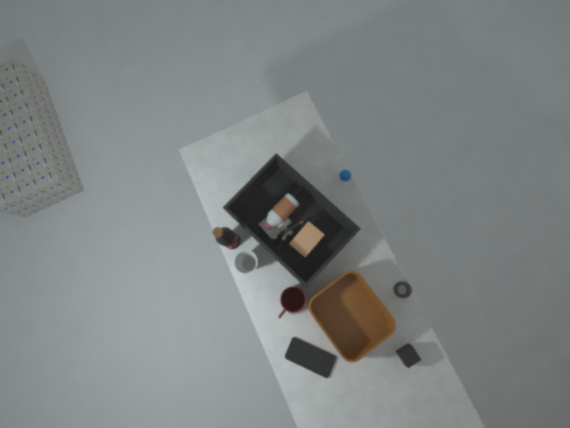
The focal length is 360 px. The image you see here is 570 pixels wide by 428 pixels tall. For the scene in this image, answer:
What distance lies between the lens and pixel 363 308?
1238mm

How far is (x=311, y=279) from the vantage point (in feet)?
3.778

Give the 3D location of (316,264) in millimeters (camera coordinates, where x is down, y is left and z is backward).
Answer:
(176, -110, -1275)

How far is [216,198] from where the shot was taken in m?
1.345

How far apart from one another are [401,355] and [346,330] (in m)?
0.187

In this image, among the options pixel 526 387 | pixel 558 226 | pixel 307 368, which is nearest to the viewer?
pixel 307 368

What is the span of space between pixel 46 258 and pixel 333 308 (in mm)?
1734

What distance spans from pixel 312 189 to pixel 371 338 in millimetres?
535

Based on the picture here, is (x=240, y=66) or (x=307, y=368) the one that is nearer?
(x=307, y=368)

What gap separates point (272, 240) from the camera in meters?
1.300

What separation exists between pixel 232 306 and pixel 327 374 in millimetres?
874

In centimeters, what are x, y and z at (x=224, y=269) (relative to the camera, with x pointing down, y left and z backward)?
(30.6, 33.0, -200.6)

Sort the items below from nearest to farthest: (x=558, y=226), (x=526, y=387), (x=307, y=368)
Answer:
(x=307, y=368)
(x=526, y=387)
(x=558, y=226)

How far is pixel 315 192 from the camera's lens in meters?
1.205

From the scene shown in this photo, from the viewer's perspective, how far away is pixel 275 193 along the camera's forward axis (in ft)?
4.373

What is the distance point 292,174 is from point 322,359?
0.628 metres

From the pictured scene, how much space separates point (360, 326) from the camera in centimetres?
122.7

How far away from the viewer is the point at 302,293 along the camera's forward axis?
1.258 m

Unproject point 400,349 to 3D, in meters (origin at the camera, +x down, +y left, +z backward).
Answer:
(0.443, -0.378, -1.197)

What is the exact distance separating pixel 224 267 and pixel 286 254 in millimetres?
809

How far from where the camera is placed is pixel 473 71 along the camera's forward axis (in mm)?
2148

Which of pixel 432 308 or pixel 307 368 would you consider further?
pixel 432 308

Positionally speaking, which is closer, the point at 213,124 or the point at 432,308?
the point at 432,308
